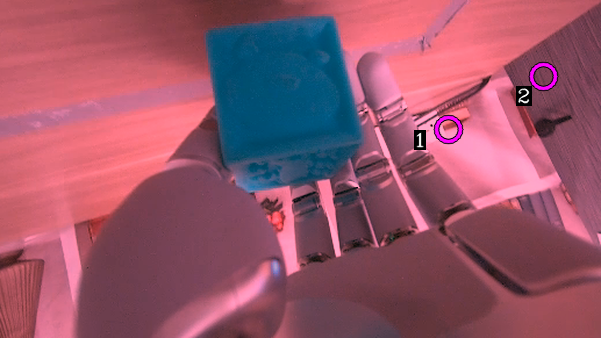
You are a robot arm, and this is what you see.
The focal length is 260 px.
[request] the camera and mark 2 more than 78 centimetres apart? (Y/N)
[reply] Y
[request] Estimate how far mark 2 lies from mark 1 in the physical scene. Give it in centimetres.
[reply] 131.4 centimetres
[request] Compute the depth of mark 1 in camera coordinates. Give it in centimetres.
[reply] 53.2 centimetres
